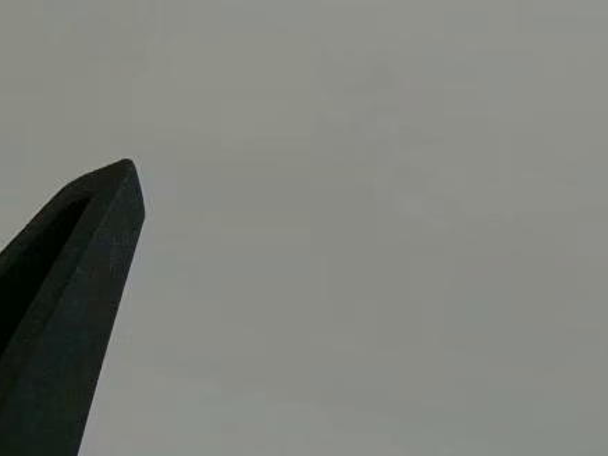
Q: How far away from the viewer does pixel (199, 227) sit? (in m) Roughly is fine.
A: 0.32 metres or so.
Q: Estimate the real-world distance between pixel (336, 15) and pixel (277, 309). (in m) Roughly is fine.
A: Roughly 0.19 metres in a straight line.
Q: Is pixel (277, 309) or is pixel (10, 278) the farther one from the camera?
A: Pixel (277, 309) is more distant.
Q: How far off is pixel (49, 312) from whoever took this picture? (in m) Roughly is fine.
A: Close to 0.10 metres.
Q: Range to pixel (336, 15)? (in m) Roughly is fine.
A: Pixel (336, 15) sits about 0.43 metres away.
Q: How far does the camera sit from pixel (476, 34)? (in m) Roughly is fine.
A: The camera is 0.43 metres from pixel (476, 34).
Q: Distance of pixel (374, 227) from camera < 0.8 metres?
A: yes
Q: Please give distance of pixel (374, 227) from pixel (49, 312). (in m) Roughly is fine.
A: About 0.24 metres, straight-line.
